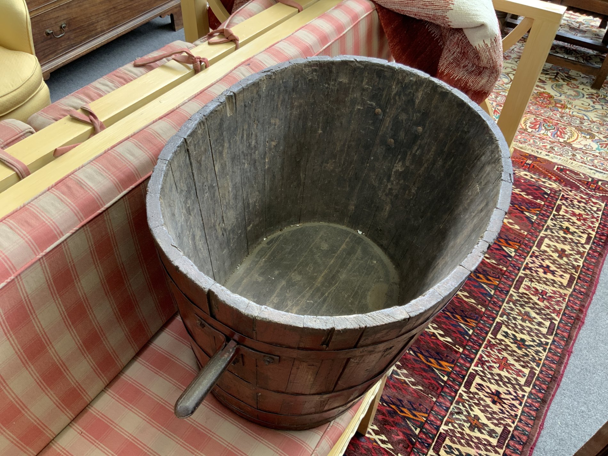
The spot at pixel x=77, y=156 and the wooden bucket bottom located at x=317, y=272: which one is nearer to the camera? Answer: the spot at pixel x=77, y=156
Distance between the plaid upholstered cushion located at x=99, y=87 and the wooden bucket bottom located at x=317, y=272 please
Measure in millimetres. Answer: 739 mm
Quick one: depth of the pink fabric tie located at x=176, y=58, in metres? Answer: 1.37 m
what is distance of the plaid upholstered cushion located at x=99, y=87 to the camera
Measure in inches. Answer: 60 in
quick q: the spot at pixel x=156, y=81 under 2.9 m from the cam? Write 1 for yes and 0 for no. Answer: 1
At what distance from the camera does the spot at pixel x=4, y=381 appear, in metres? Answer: 0.99 m
